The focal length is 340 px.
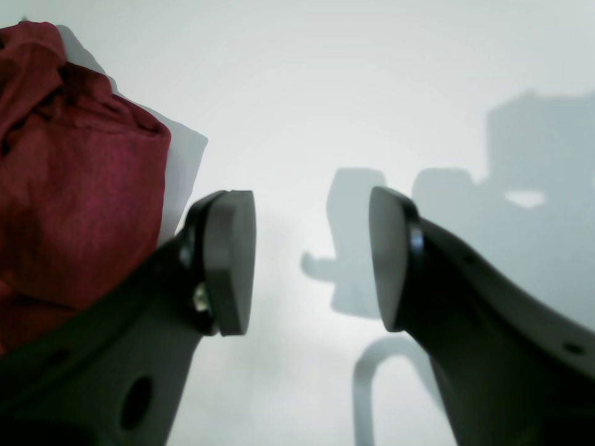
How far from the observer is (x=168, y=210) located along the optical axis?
0.814 feet

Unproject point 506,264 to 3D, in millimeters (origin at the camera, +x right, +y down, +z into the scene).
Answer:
(110, 22, 175)

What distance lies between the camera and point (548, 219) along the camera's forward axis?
0.171 m

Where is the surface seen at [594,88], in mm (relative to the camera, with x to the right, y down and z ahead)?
(154, -70, 170)

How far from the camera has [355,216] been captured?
0.204 meters

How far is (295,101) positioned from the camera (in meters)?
0.222

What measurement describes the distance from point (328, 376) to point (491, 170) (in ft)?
0.495

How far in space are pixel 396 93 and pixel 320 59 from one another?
0.181 feet

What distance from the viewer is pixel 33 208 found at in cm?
22.3

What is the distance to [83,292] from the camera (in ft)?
0.725

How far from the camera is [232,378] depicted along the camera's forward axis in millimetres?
223

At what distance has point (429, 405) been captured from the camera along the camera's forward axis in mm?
184

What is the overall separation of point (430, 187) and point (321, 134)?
0.074 meters

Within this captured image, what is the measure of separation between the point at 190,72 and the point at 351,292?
19.3cm

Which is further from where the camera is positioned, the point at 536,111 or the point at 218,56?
the point at 218,56

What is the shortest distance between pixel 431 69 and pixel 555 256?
0.404ft

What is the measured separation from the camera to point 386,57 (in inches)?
8.10

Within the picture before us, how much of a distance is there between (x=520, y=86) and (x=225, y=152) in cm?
18.1

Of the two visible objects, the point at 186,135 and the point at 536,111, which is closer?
the point at 536,111

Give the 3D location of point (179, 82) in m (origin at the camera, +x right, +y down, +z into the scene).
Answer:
(-0.086, -0.103, 0.252)
